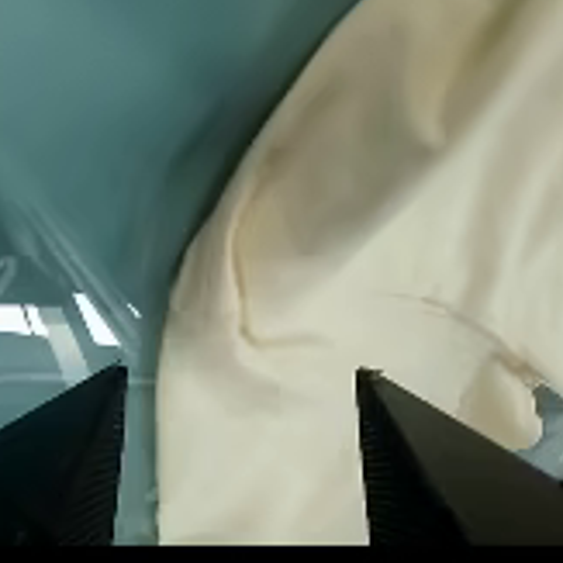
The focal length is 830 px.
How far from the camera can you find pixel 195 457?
24.8 cm

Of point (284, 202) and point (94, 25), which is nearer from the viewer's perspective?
point (94, 25)

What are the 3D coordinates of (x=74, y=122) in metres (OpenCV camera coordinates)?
(-0.037, -0.029, 0.147)

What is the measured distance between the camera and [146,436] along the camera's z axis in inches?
8.90

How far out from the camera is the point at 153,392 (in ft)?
0.705

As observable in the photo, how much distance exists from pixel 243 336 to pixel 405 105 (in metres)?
0.072

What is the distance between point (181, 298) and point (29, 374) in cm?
3.9

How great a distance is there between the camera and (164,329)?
20.1cm

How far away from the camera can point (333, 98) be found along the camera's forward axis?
0.190m

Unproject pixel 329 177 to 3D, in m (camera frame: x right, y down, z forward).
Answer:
(0.012, -0.026, 0.206)

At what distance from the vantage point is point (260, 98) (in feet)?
0.564

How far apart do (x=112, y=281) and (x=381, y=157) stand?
0.247 ft

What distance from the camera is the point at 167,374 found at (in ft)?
0.694

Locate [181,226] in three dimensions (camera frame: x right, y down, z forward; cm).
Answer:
(-2.2, -1.2, 18.1)

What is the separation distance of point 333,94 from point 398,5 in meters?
0.024

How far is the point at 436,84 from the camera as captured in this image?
0.682 feet

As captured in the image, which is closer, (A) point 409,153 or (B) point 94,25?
(B) point 94,25

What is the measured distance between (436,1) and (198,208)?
0.237 feet

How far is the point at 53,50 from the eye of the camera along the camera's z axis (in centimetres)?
13.6

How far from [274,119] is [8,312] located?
6.9 cm
